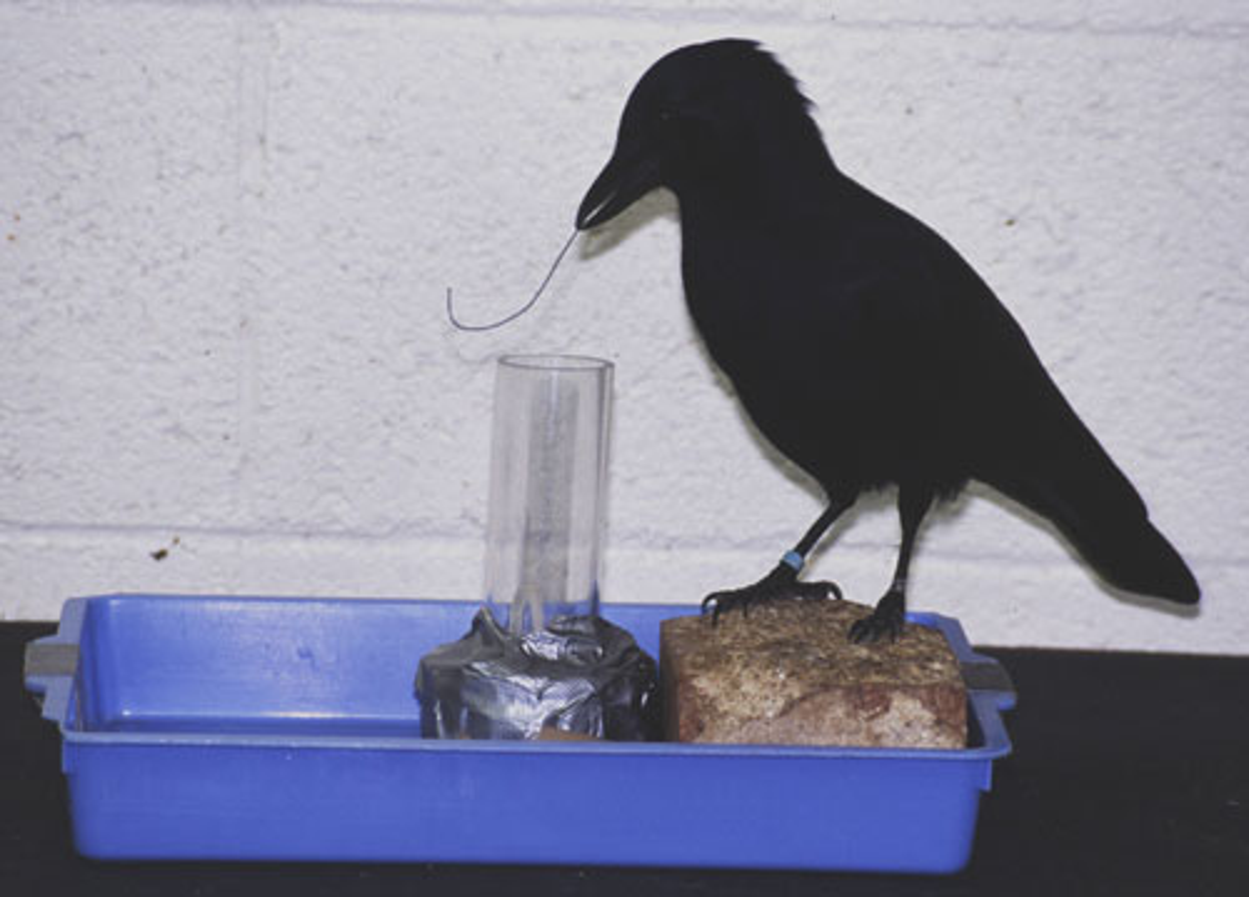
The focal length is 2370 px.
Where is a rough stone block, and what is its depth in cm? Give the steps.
Position in the image: (808, 680)
Edges: (660, 668), (965, 693)
Apparent span = √((965 − 660)² + (693 − 668)²) = 306 px
Physical span ≈ 12.7 cm
Depth = focal length × physical span / apparent span = 2370 × 12.7 / 306 = 98.4 cm
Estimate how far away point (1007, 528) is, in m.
1.293
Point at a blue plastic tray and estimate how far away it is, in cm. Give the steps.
Position in the image: (388, 790)
Edges: (43, 708), (972, 813)
Apparent span = √((972 − 43)² + (813 − 708)²) = 935 px
Physical span ≈ 36.8 cm
Depth = focal length × physical span / apparent span = 2370 × 36.8 / 935 = 93.3 cm
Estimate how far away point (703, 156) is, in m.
1.067
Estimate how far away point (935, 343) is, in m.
1.081
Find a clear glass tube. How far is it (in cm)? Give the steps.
Position in the image: (545, 488)
Edges: (533, 630), (555, 356)
Apparent span = √((555 − 533)² + (630 − 356)²) = 275 px
Physical span ≈ 12.4 cm
Depth = focal length × physical span / apparent span = 2370 × 12.4 / 275 = 106.9 cm
